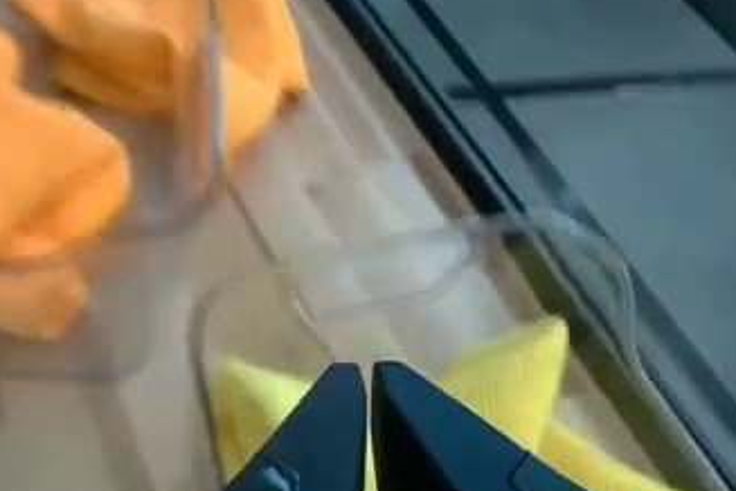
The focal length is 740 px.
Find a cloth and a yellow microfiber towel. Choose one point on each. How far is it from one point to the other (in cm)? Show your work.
Cloth: pixel (120, 1), depth: about 43.1 cm
Yellow microfiber towel: pixel (505, 379), depth: about 25.1 cm
Difference across the image: about 26.9 cm
Depth difference = 43.1 - 25.1 = 18.0 cm
Total distance = sqrt(difference across the image^2 + depth difference^2) = sqrt(26.9^2 + 18.0^2) = 32.4 cm
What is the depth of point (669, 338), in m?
1.582
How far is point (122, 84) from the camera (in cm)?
40.8
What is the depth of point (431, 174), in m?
0.452
